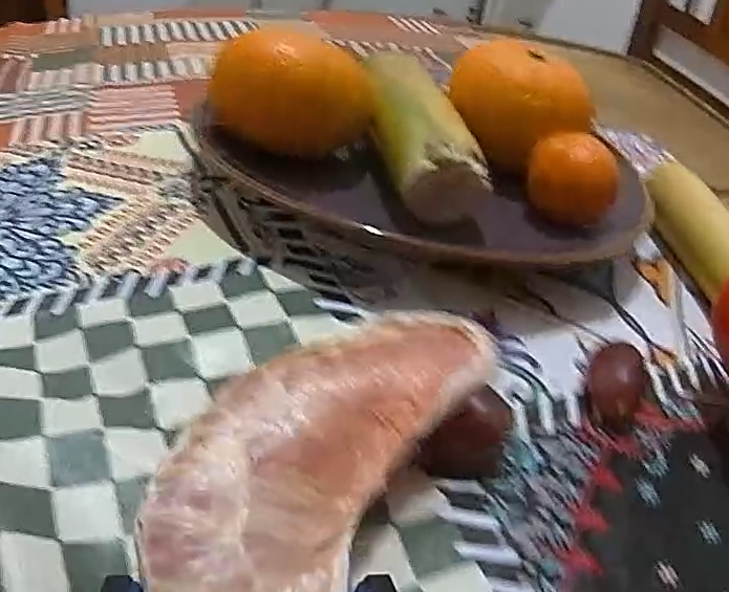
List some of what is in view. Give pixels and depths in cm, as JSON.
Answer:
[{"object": "pink peeled pomelo segment", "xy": [304, 490], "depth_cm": 11.9}]

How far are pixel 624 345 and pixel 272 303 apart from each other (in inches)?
4.36

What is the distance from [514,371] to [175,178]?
0.518 feet

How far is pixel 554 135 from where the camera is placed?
246 millimetres

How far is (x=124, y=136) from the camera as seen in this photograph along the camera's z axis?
0.287 metres

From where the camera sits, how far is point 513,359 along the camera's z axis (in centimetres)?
19.8

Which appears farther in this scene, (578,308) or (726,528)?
(578,308)

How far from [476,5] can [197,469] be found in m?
2.388

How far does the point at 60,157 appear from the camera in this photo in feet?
0.880

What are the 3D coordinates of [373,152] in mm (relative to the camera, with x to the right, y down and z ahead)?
(5, -62, 275)

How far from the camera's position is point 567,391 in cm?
19.1

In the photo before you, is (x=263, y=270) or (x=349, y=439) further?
(x=263, y=270)

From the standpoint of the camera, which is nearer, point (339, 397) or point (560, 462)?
point (339, 397)

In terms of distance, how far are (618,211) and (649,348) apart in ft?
0.213

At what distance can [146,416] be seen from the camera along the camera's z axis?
15.5cm

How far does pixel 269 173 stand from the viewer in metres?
0.239

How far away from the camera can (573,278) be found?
9.45 inches

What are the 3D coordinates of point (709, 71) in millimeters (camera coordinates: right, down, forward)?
(902, -617, 1432)
